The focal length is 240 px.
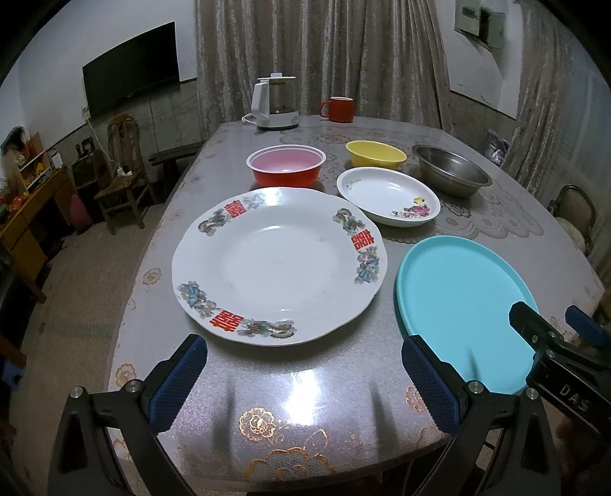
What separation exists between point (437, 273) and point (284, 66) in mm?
1890

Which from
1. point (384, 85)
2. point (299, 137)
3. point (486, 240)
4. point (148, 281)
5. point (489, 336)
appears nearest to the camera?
point (489, 336)

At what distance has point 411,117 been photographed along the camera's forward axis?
1.499 meters

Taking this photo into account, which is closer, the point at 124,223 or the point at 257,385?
the point at 257,385

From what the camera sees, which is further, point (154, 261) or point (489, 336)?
point (154, 261)

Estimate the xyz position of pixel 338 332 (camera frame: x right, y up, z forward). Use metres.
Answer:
(0.029, -0.056, 0.190)

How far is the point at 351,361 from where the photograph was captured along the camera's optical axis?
0.172m

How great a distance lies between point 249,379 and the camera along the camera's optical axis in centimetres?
16.2

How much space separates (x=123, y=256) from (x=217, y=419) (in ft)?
5.993

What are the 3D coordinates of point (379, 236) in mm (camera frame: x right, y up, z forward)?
(71, 28, 212)

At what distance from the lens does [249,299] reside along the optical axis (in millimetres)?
208

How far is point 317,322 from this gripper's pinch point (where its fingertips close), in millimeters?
32

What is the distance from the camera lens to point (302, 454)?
0.124 m

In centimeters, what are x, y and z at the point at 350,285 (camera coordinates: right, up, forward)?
(3.9, -1.6, 19.1)

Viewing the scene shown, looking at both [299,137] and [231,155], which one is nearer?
[231,155]

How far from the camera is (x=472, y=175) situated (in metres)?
0.371

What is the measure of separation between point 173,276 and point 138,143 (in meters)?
2.217

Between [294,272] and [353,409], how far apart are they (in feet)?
0.460

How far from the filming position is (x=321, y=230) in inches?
9.90

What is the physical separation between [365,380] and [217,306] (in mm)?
129

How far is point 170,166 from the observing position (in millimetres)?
1600

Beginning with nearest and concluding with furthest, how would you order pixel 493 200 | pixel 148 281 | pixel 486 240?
pixel 148 281, pixel 486 240, pixel 493 200

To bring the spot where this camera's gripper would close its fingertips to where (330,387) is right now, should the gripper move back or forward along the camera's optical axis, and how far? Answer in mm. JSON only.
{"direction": "forward", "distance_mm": 27}

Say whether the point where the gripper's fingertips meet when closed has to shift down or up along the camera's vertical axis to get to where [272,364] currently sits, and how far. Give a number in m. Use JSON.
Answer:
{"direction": "down", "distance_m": 0.042}

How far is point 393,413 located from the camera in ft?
0.463

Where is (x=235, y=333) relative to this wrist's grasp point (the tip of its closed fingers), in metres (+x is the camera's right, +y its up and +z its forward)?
(-0.047, -0.011, 0.020)

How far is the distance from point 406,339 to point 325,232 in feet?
0.543
